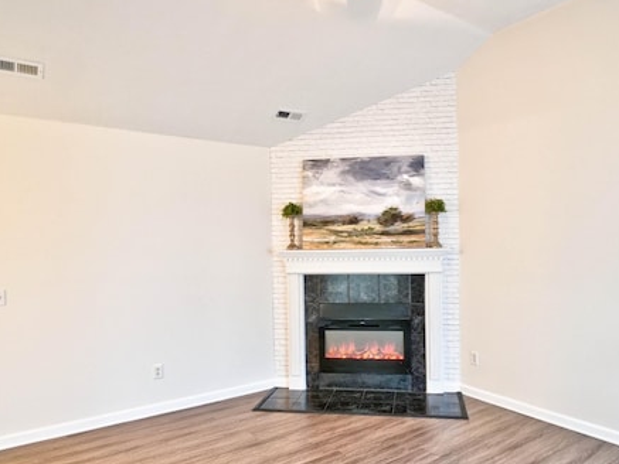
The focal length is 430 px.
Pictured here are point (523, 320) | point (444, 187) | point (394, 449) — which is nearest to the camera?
point (394, 449)

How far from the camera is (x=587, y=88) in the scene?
3.06m

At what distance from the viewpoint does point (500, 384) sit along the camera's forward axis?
145 inches

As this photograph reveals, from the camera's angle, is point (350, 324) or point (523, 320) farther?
point (350, 324)

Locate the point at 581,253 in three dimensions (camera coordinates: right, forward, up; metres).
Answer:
(2.11, 3.08, -0.17)

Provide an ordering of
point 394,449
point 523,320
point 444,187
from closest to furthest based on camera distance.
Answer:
point 394,449 < point 523,320 < point 444,187

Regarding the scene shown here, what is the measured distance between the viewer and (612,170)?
289 centimetres

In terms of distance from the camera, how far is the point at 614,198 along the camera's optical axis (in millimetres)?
2880

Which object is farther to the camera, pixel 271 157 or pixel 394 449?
pixel 271 157

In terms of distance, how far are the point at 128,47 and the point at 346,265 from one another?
8.19 feet

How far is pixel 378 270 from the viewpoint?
4.11 meters

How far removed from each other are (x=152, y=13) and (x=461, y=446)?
11.6ft

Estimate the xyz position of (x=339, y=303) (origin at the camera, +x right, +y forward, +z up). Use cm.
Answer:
(33, 442, -75)

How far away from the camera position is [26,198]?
354 cm

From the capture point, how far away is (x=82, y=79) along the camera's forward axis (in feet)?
10.5

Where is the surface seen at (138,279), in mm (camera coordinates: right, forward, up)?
(-1478, 3925, -421)

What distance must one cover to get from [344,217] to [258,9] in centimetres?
205

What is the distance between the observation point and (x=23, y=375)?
3490 mm

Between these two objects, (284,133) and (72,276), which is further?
(284,133)

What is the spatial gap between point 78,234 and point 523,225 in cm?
372

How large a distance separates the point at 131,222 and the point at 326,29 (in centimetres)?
230

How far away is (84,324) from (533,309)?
3747 millimetres

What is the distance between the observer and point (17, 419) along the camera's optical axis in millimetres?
3464
